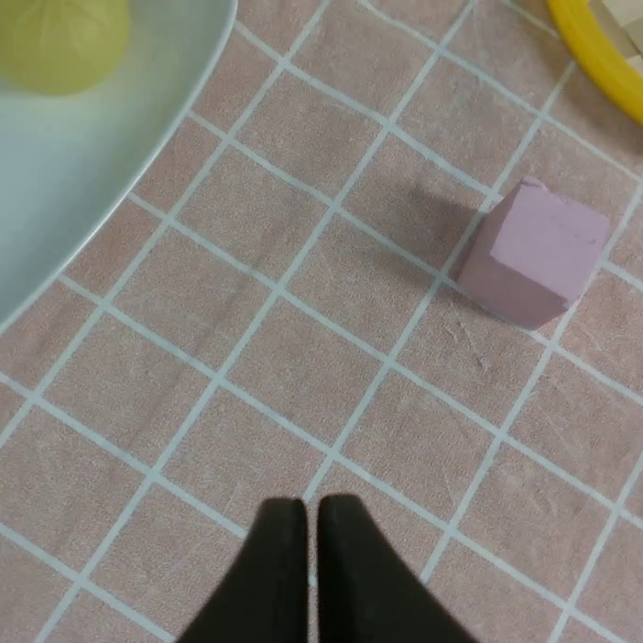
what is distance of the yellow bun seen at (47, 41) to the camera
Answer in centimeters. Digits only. 27.8
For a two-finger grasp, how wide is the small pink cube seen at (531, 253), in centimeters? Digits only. 4.4
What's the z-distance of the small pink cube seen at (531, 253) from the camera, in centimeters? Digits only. 28.5
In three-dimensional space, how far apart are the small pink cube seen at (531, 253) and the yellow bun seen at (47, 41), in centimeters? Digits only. 17.8
